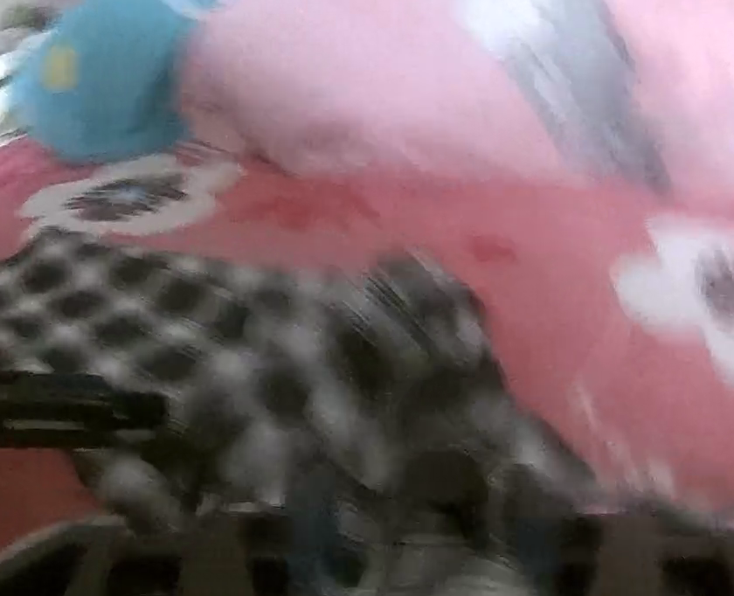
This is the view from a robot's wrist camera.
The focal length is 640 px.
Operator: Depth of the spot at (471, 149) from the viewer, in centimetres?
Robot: 58.5
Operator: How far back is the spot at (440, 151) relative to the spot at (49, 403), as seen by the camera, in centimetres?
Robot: 34.3
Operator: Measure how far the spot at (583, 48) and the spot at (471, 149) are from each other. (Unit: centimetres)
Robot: 14.0
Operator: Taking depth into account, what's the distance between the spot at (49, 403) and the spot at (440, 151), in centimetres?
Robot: 43.3
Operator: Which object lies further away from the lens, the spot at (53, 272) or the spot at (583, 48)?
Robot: spot at (583, 48)
